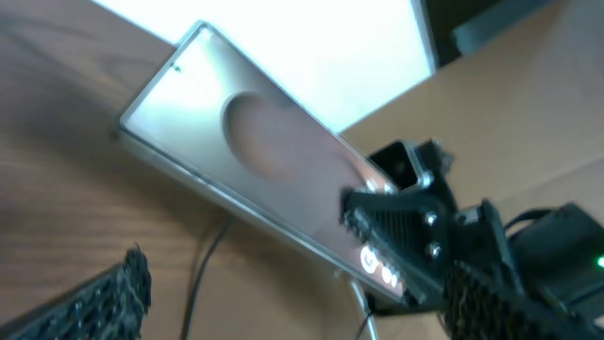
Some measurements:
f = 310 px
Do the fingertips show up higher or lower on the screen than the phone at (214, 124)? lower
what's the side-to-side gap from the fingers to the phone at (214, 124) left 3.6 cm
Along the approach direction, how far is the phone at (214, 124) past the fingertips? about 4.9 cm
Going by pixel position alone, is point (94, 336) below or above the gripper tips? below
